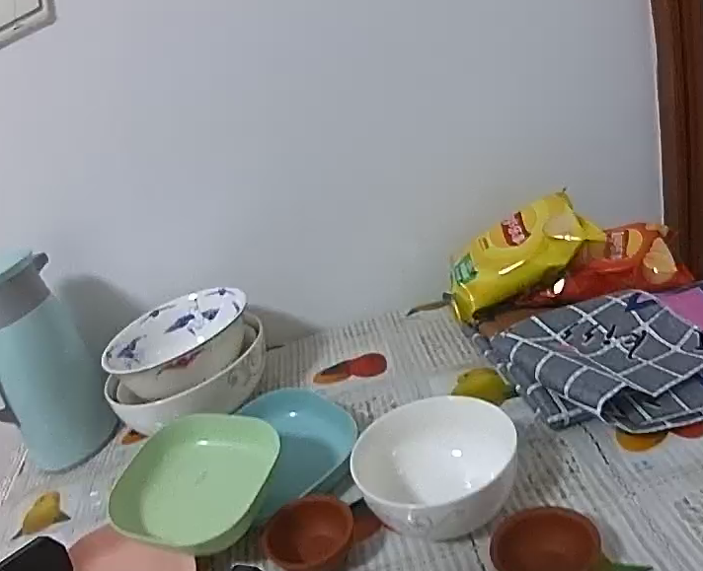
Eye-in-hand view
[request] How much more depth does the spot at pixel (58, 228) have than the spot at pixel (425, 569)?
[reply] 33.0 centimetres
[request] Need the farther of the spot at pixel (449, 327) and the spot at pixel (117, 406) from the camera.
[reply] the spot at pixel (449, 327)
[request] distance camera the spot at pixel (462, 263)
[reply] 69.0 centimetres
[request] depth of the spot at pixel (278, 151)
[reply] 72.5 centimetres
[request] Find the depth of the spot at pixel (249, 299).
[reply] 77.5 centimetres
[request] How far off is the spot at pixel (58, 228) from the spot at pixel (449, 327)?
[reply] 51.3 centimetres
